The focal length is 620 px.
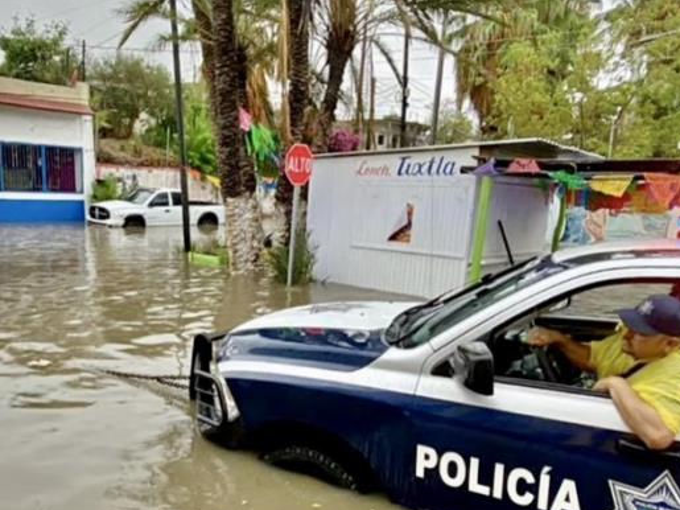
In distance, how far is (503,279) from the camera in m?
3.55

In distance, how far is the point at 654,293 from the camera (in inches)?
125

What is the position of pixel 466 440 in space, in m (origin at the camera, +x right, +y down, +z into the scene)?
(0.57, 0.86, 2.90)

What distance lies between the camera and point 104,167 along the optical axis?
93.5ft

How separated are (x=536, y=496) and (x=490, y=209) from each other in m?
7.36

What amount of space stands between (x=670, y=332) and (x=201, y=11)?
39.5ft

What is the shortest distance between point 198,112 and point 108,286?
83.8ft

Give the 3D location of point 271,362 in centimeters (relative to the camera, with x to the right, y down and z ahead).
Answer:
(-40, 61, 342)

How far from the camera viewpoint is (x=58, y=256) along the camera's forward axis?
14.1 m

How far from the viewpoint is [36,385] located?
17.5ft

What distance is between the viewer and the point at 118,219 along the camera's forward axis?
71.1 ft

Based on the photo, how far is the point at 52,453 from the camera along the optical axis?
4003 millimetres

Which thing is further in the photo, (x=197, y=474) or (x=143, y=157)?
(x=143, y=157)

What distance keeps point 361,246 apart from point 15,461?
7.99m

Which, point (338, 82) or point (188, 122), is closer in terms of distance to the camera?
point (338, 82)

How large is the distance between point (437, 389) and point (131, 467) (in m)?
2.21

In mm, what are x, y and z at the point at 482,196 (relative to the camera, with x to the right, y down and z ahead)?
(1899, -785, 8946)

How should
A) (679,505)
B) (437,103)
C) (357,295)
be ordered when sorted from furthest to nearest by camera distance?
(437,103) → (357,295) → (679,505)

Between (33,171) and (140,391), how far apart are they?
2112 cm

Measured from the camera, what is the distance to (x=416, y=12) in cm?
1184

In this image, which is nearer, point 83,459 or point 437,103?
point 83,459

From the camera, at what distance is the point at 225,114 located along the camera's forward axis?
11638 millimetres

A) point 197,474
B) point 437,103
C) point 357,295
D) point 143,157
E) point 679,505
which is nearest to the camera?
point 679,505
